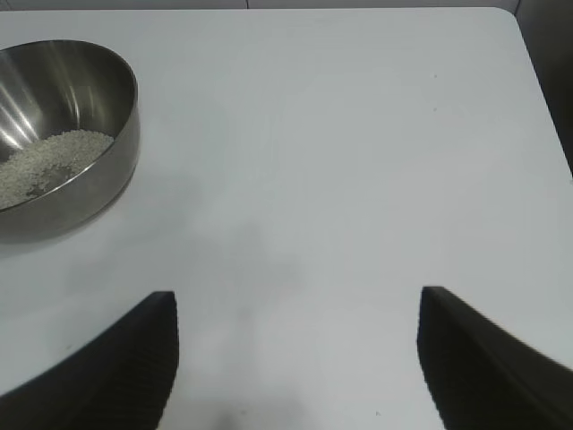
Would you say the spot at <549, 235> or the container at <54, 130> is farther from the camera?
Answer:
The container at <54, 130> sits farther back.
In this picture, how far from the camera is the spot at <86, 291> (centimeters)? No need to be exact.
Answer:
34 cm, roughly.
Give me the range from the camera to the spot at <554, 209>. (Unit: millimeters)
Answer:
About 364 mm.
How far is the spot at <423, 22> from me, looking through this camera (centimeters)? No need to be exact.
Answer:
I'd estimate 54 cm.
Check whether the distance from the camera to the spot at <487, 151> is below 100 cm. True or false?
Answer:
True.
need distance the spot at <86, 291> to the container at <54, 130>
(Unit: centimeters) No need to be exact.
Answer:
Estimated: 17 cm.
